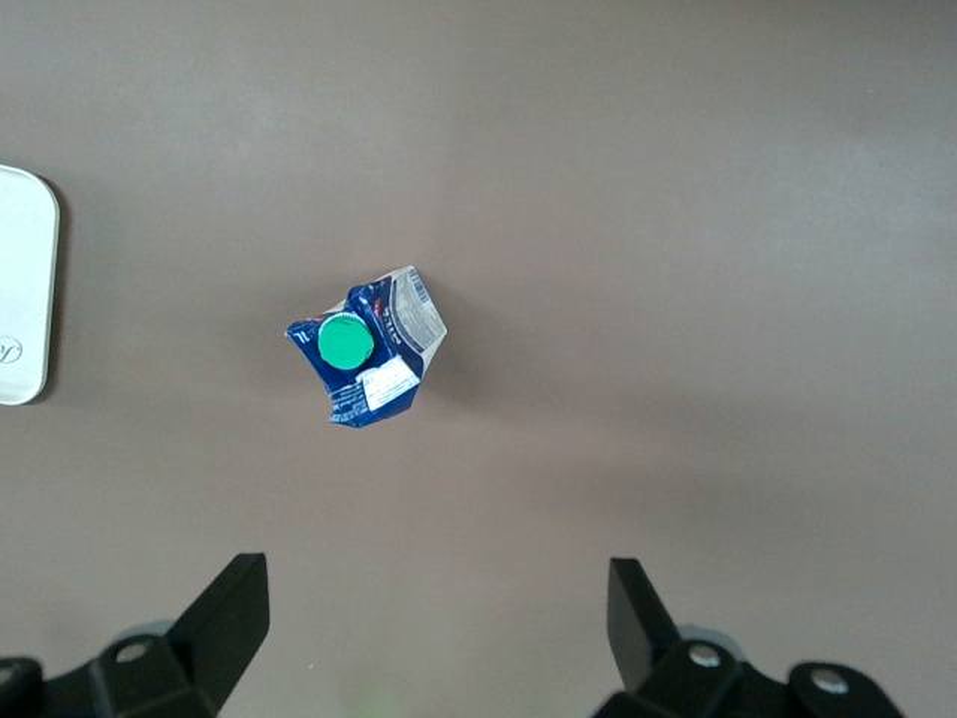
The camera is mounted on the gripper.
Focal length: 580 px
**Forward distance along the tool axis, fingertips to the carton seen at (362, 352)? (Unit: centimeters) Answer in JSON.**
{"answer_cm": 18.1}

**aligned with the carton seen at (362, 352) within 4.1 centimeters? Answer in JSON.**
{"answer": false}

